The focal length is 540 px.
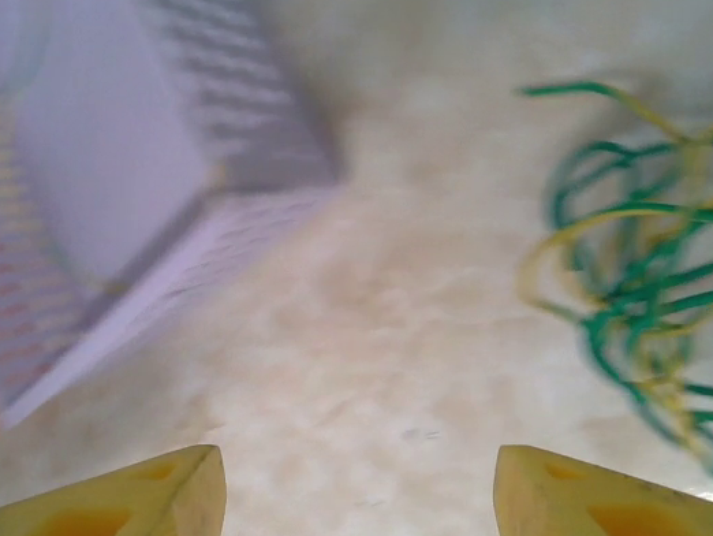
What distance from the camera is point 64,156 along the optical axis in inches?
14.86

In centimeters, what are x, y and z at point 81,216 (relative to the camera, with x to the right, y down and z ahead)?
(-19.4, -3.6, 37.6)

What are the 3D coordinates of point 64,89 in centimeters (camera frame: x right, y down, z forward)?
(-20.0, -12.2, 36.5)

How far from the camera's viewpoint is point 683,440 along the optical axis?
7.25 inches

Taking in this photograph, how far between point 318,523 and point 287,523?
0.081ft

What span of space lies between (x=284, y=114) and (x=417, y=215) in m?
0.072

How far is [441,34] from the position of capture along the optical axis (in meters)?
0.214

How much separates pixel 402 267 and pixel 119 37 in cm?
23.1

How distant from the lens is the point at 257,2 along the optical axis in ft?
0.866

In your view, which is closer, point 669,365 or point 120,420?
point 669,365

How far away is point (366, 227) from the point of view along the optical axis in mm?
247

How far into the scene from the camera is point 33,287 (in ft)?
1.183

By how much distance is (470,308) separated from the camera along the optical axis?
224 mm

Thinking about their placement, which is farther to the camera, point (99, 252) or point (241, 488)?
point (99, 252)

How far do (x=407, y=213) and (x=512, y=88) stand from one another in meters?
0.066

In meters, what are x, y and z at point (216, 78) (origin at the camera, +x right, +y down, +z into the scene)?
(-0.053, -0.072, 0.203)

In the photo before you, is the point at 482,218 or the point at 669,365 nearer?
the point at 669,365

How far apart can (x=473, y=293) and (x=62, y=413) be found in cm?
38.3

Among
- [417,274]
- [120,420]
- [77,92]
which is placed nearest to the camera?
[417,274]

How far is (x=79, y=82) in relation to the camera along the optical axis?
355mm

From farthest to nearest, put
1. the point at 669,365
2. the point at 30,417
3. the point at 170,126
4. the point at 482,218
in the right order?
the point at 30,417
the point at 170,126
the point at 482,218
the point at 669,365

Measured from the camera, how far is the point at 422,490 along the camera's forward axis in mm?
251

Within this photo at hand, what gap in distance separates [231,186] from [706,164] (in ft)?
0.508
